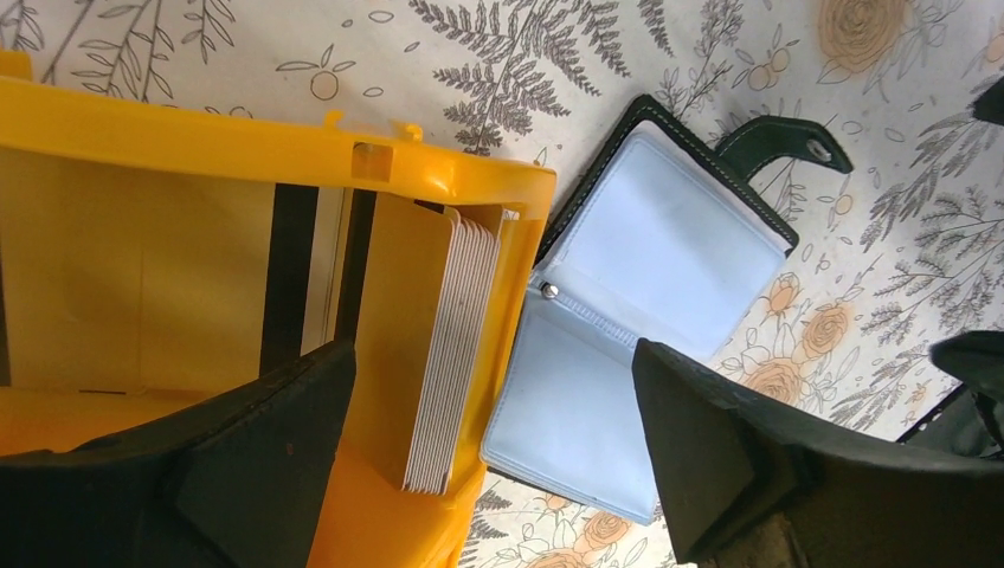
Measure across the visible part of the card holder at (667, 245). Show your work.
Physical span ≈ 15.5 cm
Opposite edges: (536, 485), (737, 130)
Span in the image = √((737 - 536)² + (485 - 130)²) = 408 px
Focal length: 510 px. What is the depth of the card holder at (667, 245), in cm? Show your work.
Depth = focal length · physical span / span in the image = 510 · 15.5 / 408 = 19.4 cm
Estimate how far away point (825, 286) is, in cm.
24.1
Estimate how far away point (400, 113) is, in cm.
16.3
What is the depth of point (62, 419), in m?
0.15
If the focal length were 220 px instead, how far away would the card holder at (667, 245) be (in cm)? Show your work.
Depth = focal length · physical span / span in the image = 220 · 15.5 / 408 = 8.4 cm
